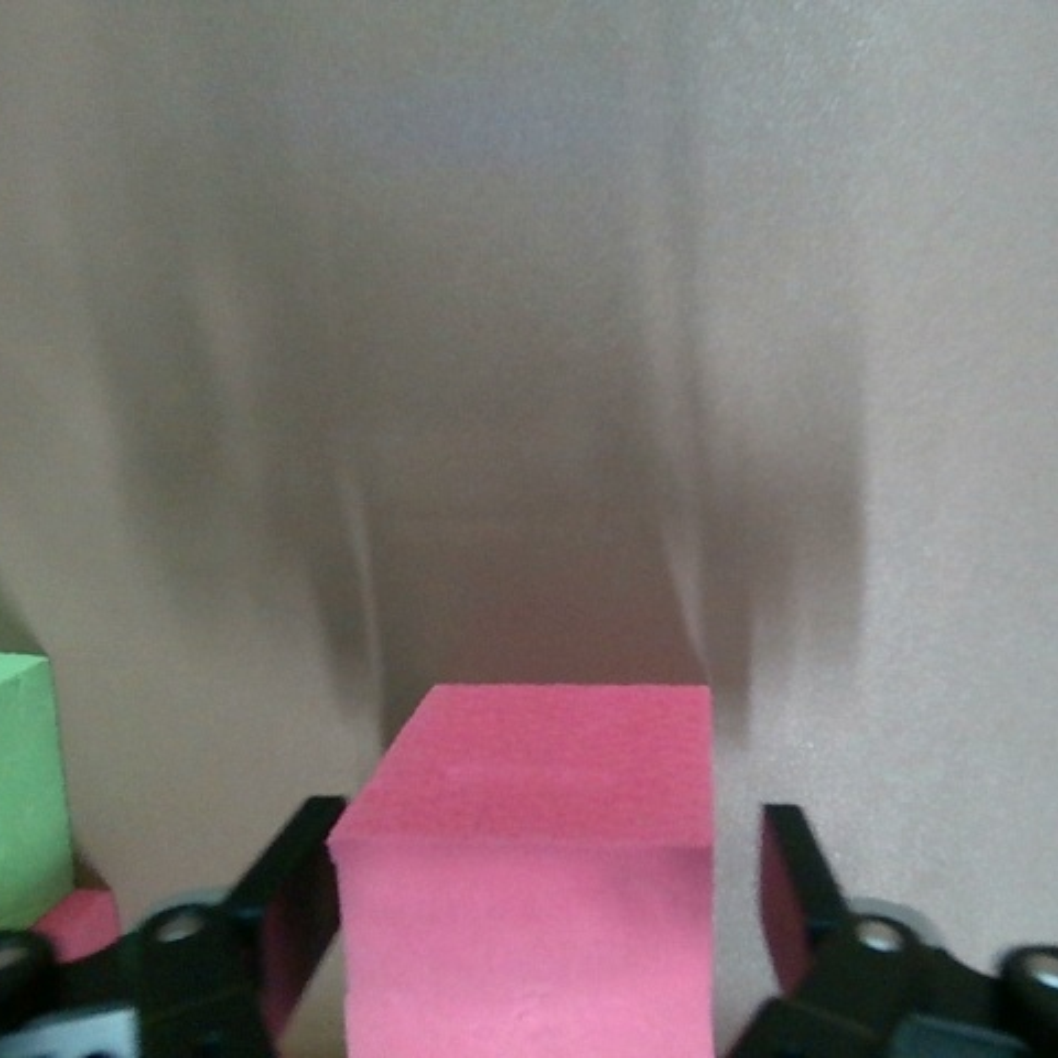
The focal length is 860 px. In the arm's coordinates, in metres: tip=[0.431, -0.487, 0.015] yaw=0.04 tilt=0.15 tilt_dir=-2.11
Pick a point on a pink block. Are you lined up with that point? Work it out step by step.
Pink block: pixel (525, 847)
Going straight down, the gripper lands at: (555, 861)
Gap right in the image ≈ 0.002 m
Gap up in the image ≈ 0.027 m
Image right, in the arm's axes = (cos(yaw), sin(yaw)) = (cos(0.04), sin(0.04)) = (0.999, 0.040)
Image up, in the arm's axes = (-sin(yaw), cos(yaw)) = (-0.040, 0.999)
Move = gap right × image right + gap up × image up = 0.002 × (0.999, 0.040) + 0.027 × (-0.040, 0.999) = (0.001, 0.027) m
Goal = tip + move = (0.431, -0.487) + (0.001, 0.027) = (0.432, -0.460) m
Length of the move = √(0.001² + 0.027²) = 0.027 m
Lined up (within 0.02 m)? 0.027 ≥ 0.02, so no
